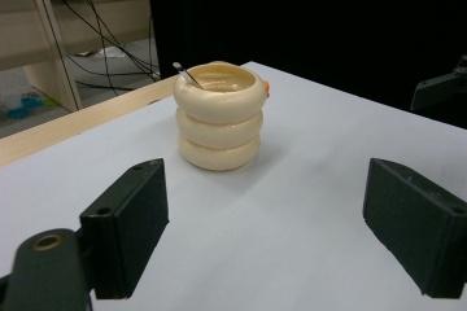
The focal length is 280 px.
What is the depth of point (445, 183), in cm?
35.1
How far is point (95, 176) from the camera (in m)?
0.31
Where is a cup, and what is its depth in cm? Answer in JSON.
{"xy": [219, 117], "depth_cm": 28.1}
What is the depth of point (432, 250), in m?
0.07
